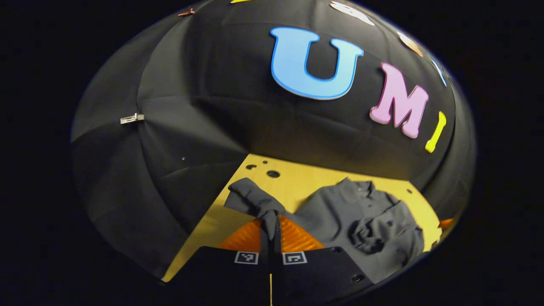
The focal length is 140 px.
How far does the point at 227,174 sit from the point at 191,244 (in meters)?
0.46

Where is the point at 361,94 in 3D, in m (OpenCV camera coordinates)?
(0.321, -0.248, 0.362)

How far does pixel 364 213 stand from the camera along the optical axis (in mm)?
347

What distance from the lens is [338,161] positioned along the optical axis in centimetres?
58.7

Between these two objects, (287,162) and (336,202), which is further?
(287,162)

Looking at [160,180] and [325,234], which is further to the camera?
[160,180]

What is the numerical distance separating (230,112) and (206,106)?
109 mm

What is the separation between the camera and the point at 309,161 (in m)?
0.62

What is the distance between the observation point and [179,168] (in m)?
0.51

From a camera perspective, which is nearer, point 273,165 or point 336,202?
point 336,202

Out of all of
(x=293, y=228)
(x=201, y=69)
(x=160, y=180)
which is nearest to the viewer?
(x=293, y=228)

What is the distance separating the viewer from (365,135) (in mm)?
457

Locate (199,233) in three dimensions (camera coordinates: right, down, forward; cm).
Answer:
(-16.9, 20.8, 23.8)

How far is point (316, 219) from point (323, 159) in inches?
13.69

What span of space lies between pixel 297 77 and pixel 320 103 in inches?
5.06

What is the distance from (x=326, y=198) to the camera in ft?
1.32

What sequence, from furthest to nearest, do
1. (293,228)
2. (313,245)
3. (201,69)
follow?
(201,69)
(293,228)
(313,245)

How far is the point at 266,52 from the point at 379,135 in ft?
1.86

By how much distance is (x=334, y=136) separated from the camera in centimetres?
49.5

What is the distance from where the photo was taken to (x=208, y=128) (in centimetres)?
52.9

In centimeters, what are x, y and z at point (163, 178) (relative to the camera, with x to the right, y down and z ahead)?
(-49.2, 11.7, 46.9)

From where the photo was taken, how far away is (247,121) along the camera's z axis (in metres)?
0.52

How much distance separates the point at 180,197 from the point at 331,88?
0.81 m
